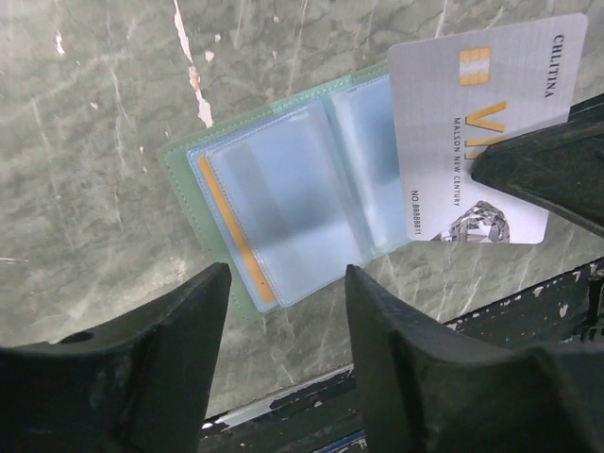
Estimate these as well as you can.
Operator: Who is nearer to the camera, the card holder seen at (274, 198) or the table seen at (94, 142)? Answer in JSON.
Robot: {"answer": "table"}
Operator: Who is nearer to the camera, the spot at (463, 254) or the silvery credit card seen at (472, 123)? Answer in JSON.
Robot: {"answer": "silvery credit card seen at (472, 123)"}
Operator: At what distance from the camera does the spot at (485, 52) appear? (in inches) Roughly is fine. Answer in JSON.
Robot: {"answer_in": 4}
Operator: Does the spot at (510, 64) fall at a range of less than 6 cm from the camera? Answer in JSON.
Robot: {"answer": false}
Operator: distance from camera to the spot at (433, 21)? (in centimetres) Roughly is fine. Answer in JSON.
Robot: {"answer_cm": 20}
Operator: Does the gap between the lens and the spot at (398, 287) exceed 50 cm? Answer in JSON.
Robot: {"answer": false}
